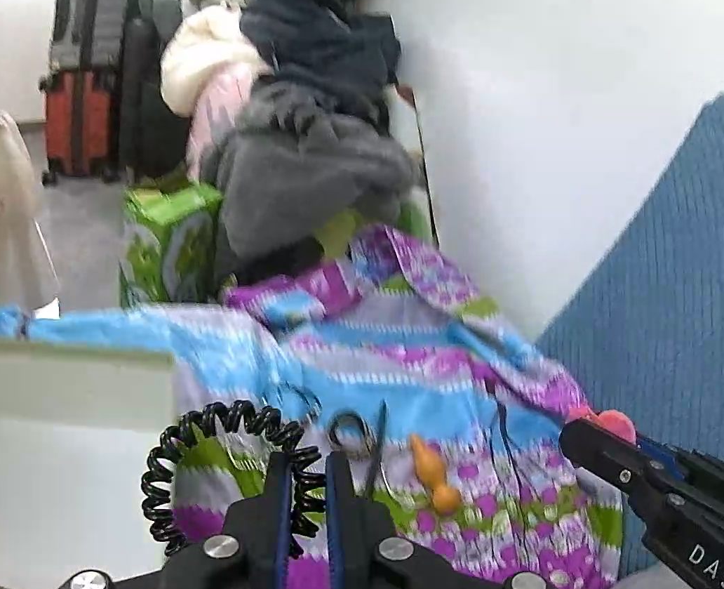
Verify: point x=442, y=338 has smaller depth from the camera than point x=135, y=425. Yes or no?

No

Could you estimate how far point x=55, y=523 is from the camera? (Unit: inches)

8.9 inches

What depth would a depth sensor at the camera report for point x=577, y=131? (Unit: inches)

23.3 inches

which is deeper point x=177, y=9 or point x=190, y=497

Point x=177, y=9

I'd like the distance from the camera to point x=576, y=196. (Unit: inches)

23.7 inches

